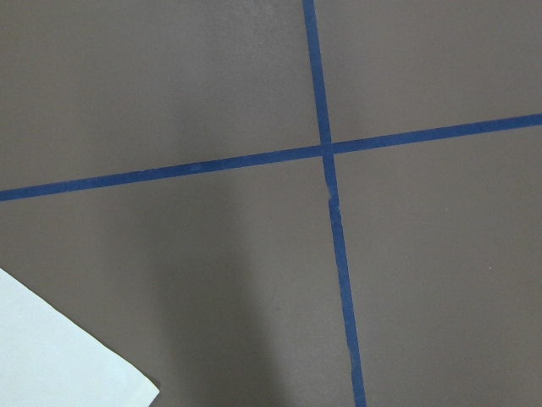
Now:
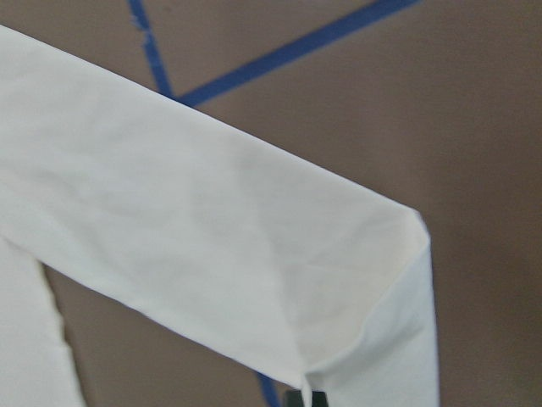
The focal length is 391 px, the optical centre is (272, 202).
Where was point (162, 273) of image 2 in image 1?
out of view
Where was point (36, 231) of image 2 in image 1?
out of view
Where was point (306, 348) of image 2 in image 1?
out of view
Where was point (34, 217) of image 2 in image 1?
out of view
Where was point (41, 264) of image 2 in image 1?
out of view
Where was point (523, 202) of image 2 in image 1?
[123, 314]
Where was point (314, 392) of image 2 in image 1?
out of view
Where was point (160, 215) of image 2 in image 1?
out of view
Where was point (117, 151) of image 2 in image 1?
out of view
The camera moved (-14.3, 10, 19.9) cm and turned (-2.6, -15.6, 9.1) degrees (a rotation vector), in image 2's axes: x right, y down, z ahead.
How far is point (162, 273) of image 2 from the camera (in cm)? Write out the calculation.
Match in image 1: out of view, so can't triangulate
Depth ≈ 25.8 cm
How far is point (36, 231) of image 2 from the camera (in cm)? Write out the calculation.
Match in image 1: out of view, so can't triangulate
Depth ≈ 28.3 cm
